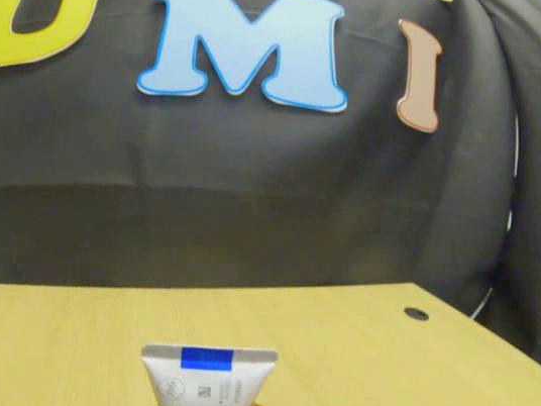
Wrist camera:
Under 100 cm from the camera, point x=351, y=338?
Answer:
Yes
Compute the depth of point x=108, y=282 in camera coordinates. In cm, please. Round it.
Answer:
Approximately 50 cm.
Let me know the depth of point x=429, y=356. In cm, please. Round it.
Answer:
Point x=429, y=356 sits about 41 cm away.
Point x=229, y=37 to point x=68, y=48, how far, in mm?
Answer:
It's about 273 mm.
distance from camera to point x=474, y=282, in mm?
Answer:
It's about 738 mm away.
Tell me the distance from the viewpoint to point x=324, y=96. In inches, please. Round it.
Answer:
Close to 23 in.
